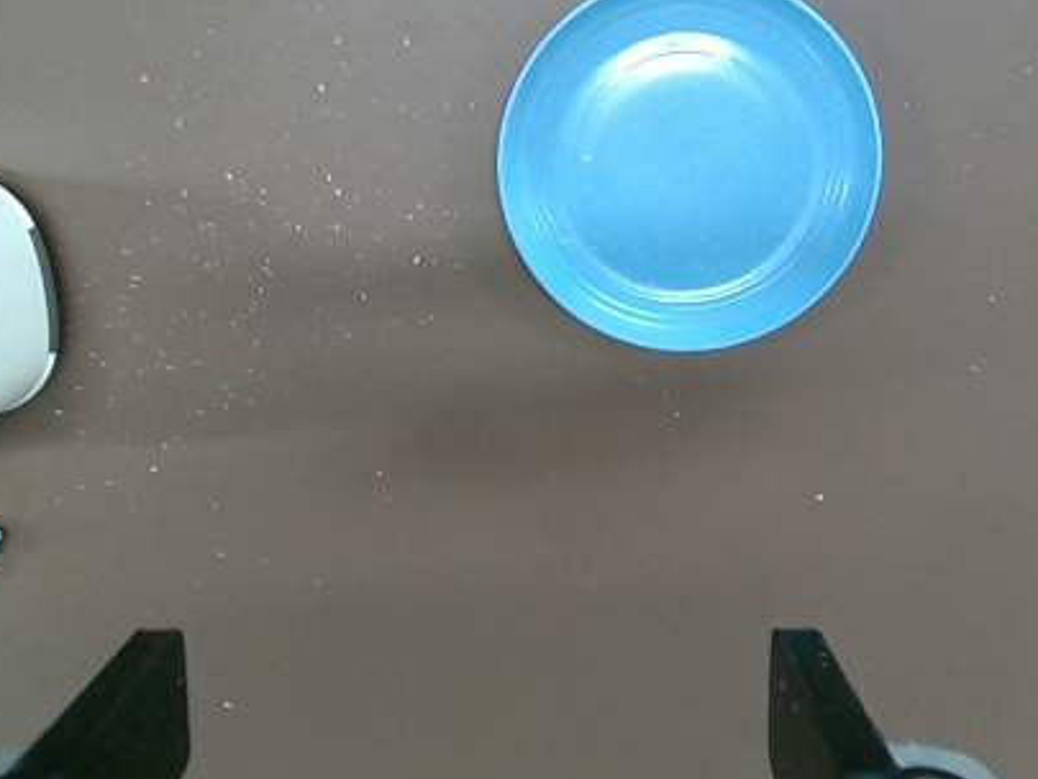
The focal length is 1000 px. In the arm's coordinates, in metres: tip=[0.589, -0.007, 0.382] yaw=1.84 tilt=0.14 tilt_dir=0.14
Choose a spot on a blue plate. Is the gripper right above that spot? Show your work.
Blue plate: pixel (693, 139)
Going straight down, the gripper lands at: (538, 233)
Offset right in the picture ≈ 0.083 m
Offset up in the picture ≈ 0.047 m
Picture right, in the arm's axes = (cos(yaw), sin(yaw)) = (cos(1.84), sin(1.84)) = (-0.266, 0.964)
Picture up, in the arm's axes = (-sin(yaw), cos(yaw)) = (-0.964, -0.266)
Move = offset right × picture right + offset up × picture up = 0.083 × (-0.266, 0.964) + 0.047 × (-0.964, -0.266) = (-0.067, 0.068) m
Goal = tip + move = (0.589, -0.007) + (-0.067, 0.068) = (0.522, 0.061) m
Length of the move = √((-0.067)² + 0.068²) = 0.095 m
Lined up (within 0.02 m)? 0.095 ≥ 0.02, so no
